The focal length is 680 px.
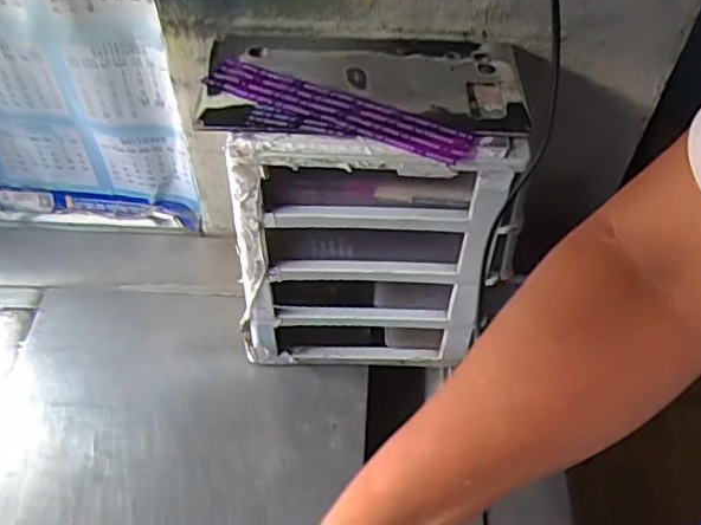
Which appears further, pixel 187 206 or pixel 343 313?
pixel 187 206

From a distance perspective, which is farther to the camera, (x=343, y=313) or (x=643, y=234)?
(x=343, y=313)

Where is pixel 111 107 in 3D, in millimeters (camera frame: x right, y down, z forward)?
(-224, -147, 667)

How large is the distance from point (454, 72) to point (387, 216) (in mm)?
125

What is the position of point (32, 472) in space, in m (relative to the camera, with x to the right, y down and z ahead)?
(-0.263, 0.175, 0.584)

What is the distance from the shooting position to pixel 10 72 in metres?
0.65

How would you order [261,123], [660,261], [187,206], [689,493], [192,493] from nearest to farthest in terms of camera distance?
[660,261] → [261,123] → [192,493] → [689,493] → [187,206]

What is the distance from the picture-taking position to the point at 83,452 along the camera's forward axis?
0.59m

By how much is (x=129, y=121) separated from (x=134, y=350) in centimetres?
22.1

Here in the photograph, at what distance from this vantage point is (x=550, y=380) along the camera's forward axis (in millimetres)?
318

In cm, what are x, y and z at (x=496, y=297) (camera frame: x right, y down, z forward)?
(12.4, 3.0, 57.2)

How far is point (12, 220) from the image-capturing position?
0.76 metres

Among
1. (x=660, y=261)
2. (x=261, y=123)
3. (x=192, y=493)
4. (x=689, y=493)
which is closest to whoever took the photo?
(x=660, y=261)

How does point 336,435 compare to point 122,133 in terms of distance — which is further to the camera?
point 122,133

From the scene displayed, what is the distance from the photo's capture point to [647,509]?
63.8 cm

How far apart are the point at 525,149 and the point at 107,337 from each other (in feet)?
1.42

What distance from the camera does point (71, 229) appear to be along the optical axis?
2.515 ft

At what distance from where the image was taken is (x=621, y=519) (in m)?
0.64

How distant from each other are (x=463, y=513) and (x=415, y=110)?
0.28 metres

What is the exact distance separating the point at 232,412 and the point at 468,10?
15.64 inches

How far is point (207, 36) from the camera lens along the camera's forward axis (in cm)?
56.9

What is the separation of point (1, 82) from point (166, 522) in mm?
427

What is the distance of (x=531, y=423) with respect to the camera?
0.33 metres
